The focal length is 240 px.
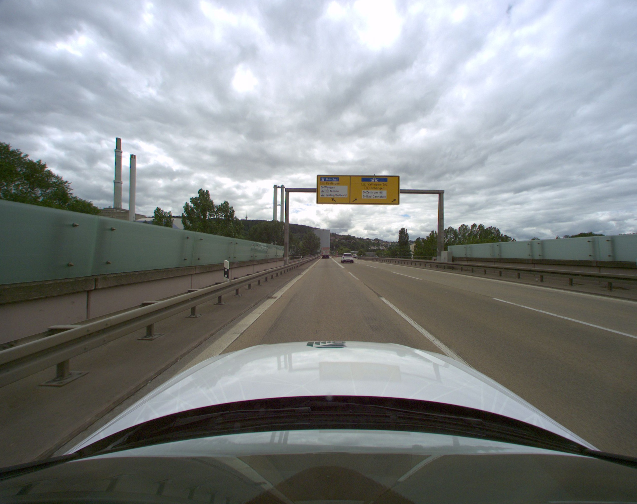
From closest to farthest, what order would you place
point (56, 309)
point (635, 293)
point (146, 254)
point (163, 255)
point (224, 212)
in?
point (56, 309)
point (146, 254)
point (163, 255)
point (635, 293)
point (224, 212)

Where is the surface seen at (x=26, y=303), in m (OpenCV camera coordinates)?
(-3.92, 0.69, 3.15)

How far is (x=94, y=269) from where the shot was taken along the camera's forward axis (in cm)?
407

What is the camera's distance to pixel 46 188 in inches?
999

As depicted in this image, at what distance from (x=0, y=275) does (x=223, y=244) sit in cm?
601

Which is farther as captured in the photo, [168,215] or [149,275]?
[168,215]

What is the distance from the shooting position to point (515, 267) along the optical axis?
1250 cm

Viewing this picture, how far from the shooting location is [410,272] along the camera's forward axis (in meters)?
19.1

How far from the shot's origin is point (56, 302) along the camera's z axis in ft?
11.5

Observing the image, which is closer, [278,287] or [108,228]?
[108,228]

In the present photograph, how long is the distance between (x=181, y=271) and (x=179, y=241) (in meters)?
0.79

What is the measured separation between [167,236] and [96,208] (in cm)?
3176

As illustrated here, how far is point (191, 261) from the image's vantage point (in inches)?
277

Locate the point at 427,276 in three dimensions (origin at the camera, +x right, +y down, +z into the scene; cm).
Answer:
(689, 166, 1565)

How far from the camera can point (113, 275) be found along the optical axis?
436cm

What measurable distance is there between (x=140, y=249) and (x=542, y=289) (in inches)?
529

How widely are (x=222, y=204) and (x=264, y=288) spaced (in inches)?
775

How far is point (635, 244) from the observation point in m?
8.69

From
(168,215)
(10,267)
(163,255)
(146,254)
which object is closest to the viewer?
(10,267)

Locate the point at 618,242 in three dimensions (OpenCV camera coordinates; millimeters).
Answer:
(11369, -326, 9174)

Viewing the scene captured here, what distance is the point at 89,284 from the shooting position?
3.86 m

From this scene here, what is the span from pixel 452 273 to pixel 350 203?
1082 centimetres

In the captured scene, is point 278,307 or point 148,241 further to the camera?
point 278,307
